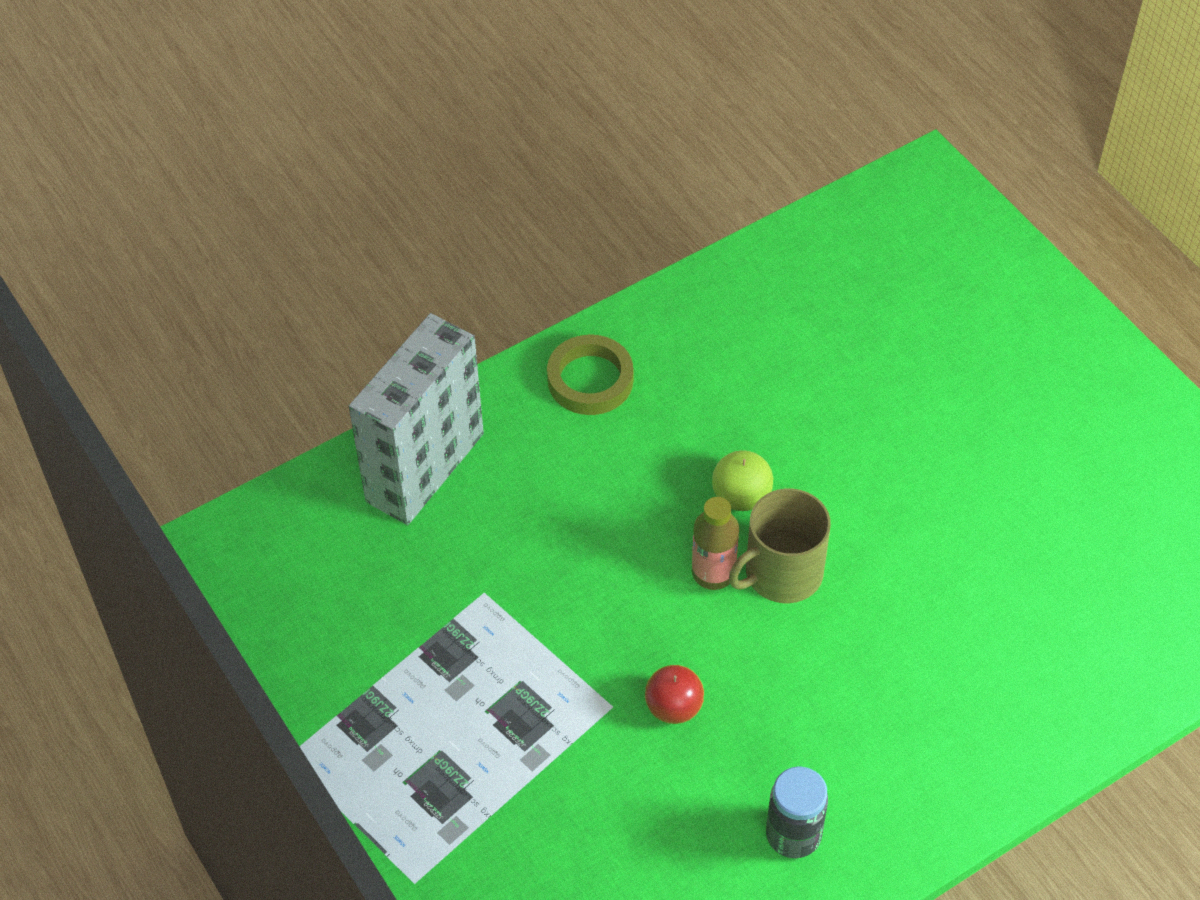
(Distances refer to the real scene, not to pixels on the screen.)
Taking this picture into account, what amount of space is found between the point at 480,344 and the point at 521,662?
1288 millimetres

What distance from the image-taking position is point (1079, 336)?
8.805 feet

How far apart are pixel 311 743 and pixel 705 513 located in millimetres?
503

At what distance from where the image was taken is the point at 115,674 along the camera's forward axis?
328.0 cm

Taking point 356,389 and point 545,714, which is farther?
point 356,389

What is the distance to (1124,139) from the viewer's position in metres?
3.728

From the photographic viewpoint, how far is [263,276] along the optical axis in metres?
3.728

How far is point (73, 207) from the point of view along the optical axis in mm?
3823

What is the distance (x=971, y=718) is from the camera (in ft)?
7.807

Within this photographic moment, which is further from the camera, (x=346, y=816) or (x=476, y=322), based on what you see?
(x=476, y=322)

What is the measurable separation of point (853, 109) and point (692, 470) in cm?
155.5

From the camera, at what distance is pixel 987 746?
7.741 ft

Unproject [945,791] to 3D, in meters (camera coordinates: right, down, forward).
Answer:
(0.374, 0.370, 2.329)

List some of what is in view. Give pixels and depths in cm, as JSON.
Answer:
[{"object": "mug", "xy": [785, 546], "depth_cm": 250.6}]

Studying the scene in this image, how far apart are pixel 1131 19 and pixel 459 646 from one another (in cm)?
225.6

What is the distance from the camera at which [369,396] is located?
2.398 m

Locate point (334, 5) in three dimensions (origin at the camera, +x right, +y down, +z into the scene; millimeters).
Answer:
(-507, -849, 4110)

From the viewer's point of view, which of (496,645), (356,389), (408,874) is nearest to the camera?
(408,874)
